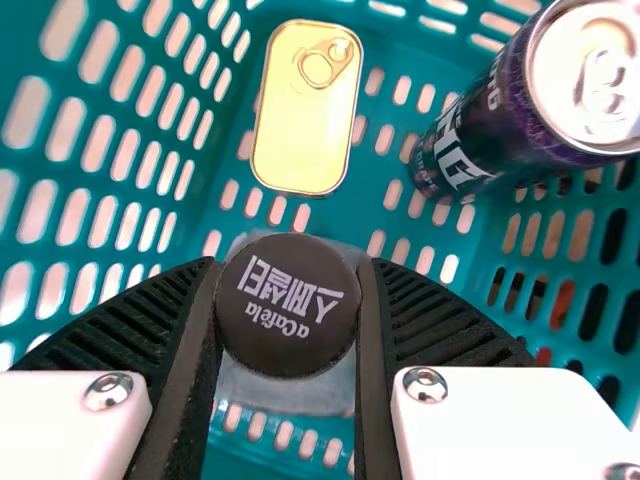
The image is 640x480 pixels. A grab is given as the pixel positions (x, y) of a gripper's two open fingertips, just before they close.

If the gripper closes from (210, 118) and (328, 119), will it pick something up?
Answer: No

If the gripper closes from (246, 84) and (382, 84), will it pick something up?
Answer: Yes

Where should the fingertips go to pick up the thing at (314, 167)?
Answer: [[249, 114], [369, 128]]

